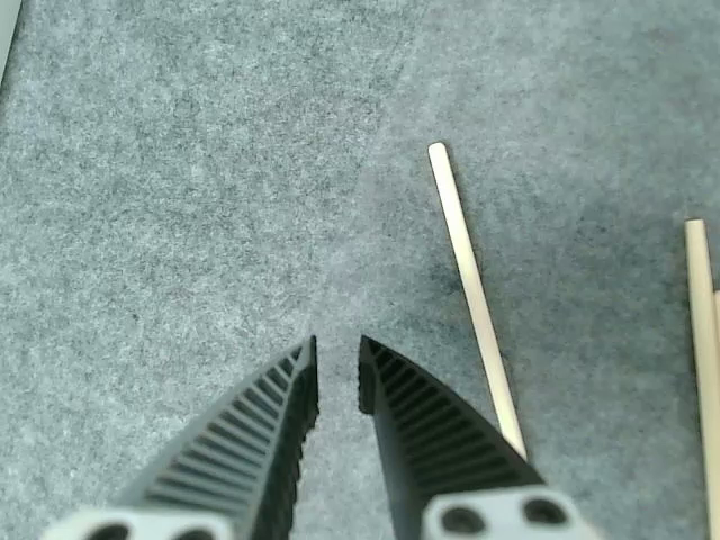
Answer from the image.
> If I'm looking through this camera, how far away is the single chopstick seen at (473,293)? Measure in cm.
Depth: 16.5 cm.
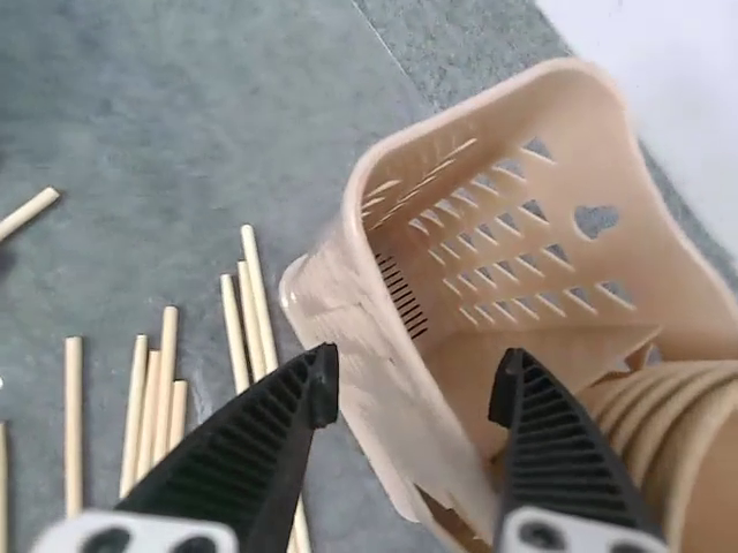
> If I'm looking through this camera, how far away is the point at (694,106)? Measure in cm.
Depth: 28.7 cm.
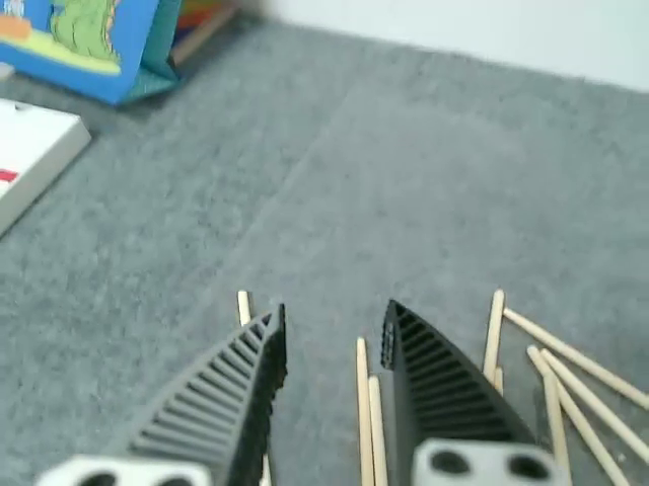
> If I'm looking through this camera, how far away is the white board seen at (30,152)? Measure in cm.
Depth: 32.0 cm.
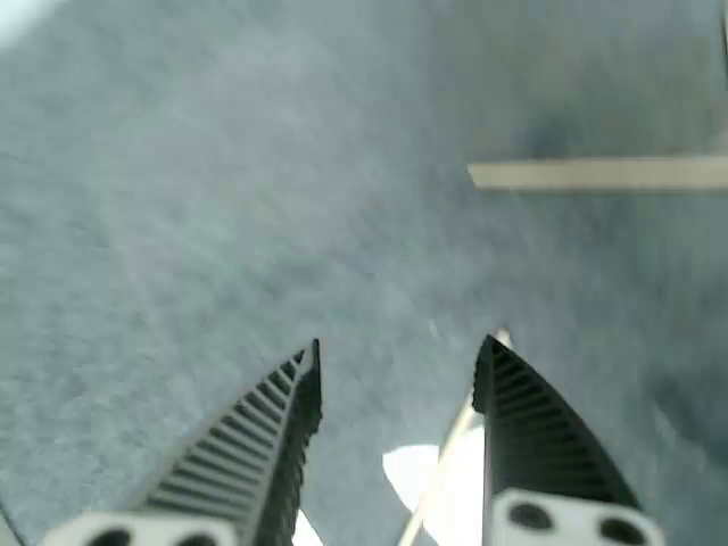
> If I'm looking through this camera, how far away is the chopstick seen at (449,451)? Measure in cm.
Depth: 25.0 cm.
